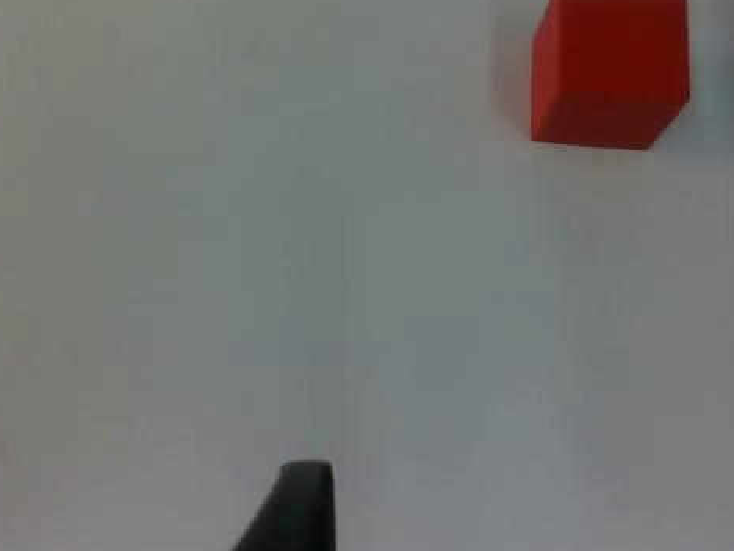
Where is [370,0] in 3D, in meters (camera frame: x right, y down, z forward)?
(0.001, -0.117, 0.408)

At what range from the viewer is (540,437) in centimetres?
35.9

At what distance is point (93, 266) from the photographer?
1.205 ft

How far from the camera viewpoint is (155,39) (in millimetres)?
397

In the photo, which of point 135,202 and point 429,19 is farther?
point 429,19

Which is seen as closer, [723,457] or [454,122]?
[723,457]

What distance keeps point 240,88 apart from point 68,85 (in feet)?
0.23

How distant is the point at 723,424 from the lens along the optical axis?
0.36m

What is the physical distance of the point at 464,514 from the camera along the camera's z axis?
349 mm

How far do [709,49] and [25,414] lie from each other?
0.31 m

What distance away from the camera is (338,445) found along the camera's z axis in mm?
353

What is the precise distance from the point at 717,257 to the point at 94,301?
0.24m

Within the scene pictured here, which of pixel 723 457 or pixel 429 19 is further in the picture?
pixel 429 19

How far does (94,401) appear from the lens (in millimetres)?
353

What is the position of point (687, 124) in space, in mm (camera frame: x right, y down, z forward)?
(133, -63, 399)

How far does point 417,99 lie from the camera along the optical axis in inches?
15.58

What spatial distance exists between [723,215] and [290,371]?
0.18 meters

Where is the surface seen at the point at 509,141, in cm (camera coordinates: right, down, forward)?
(5.8, -5.5, 39.3)

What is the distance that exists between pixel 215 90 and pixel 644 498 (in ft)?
0.75

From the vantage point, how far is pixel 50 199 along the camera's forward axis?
37.4 centimetres

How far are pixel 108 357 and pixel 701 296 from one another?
0.23m
